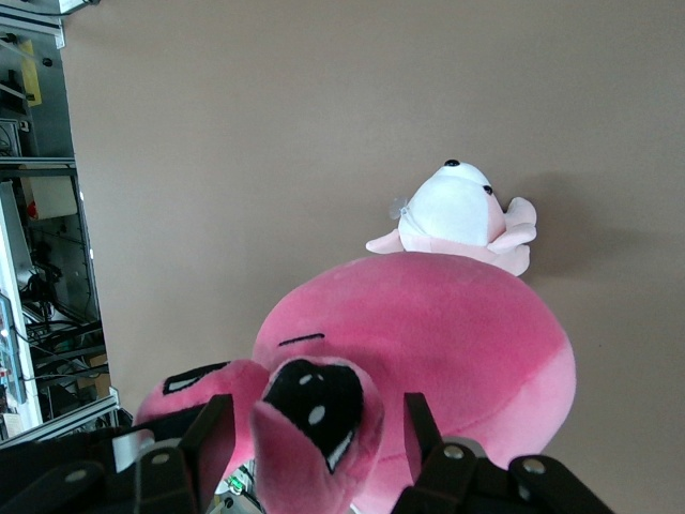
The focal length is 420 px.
The toy at column 429, row 331 is how far from the camera? A rough figure will do. Reply in plain English.
Its depth is about 18 cm.
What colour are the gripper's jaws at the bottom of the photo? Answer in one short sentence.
The gripper's jaws are black.
Quick one: depth of the spot at column 628, row 487? A rough figure will do. Reply in plain English.
The depth is 48 cm.
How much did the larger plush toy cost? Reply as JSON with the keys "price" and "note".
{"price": null, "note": "The photo can't show what the toy cost."}
What is the distance between the camera and the spot at column 552, row 50? A rough figure will do. Reply in plain English.
The depth is 45 cm.
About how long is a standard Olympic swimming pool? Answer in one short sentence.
An Olympic swimming pool is 50 metres long.
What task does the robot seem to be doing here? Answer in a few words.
Picking up or handling plush toys
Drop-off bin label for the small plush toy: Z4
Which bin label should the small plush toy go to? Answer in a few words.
Bin Z4
How far away does the spot at column 261, row 127 sit from the point where this was shot? A rough figure will do. Reply in plain English.
The depth is 74 cm.
